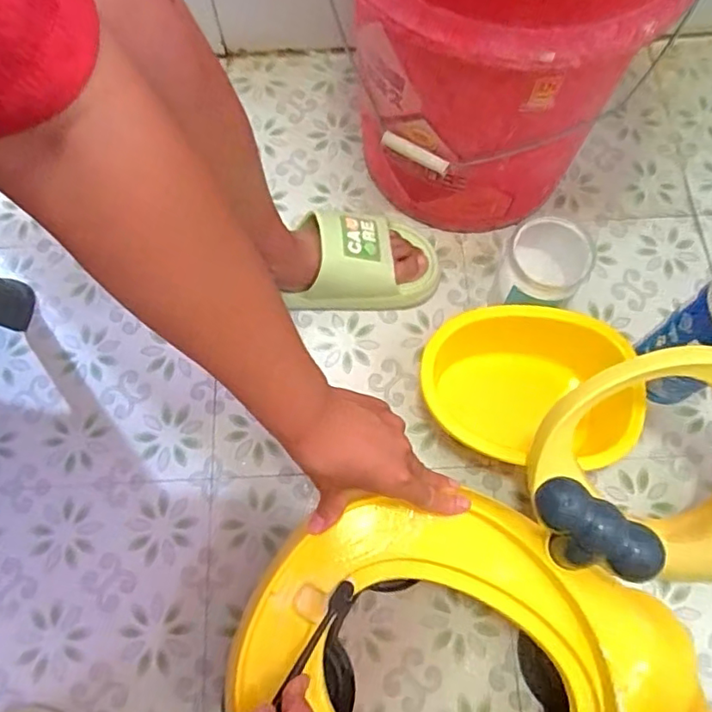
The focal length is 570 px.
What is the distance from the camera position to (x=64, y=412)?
0.65 meters

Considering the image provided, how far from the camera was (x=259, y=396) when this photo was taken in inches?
13.12

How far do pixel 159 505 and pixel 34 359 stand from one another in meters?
0.24

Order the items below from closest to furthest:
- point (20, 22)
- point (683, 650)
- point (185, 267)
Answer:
point (20, 22) < point (185, 267) < point (683, 650)

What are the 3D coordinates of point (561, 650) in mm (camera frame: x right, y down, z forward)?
(153, 218, 426)

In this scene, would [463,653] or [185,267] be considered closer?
[185,267]

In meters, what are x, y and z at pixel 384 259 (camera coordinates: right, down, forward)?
(0.032, -0.108, 0.643)

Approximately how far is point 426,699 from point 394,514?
22.4cm

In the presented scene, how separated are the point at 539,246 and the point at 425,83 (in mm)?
212

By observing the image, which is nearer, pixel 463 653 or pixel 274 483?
pixel 463 653

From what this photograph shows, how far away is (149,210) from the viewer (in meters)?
0.24

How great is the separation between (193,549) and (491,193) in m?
0.50

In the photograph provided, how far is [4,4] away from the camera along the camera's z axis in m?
0.18

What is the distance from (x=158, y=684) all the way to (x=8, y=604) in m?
0.18

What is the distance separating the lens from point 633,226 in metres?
0.71

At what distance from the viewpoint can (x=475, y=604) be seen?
1.867 ft

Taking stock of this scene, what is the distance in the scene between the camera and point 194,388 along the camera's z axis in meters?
0.66

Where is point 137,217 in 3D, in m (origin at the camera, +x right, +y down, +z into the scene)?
(-0.092, -0.058, 0.241)

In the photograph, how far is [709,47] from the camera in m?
0.84

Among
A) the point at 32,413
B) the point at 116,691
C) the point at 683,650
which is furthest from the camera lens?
the point at 32,413

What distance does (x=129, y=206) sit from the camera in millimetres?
238

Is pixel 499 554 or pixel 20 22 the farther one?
pixel 499 554

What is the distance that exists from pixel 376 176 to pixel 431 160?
0.502 feet
